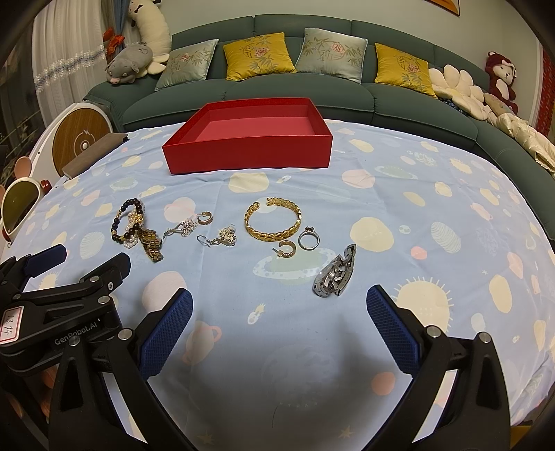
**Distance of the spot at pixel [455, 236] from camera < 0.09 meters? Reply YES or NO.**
NO.

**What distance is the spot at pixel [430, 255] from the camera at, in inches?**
7.1 inches.

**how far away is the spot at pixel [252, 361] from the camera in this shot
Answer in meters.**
0.127 meters.

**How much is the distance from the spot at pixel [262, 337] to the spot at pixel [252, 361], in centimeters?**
2.0 centimeters.

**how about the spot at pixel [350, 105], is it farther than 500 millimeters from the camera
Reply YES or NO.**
YES.

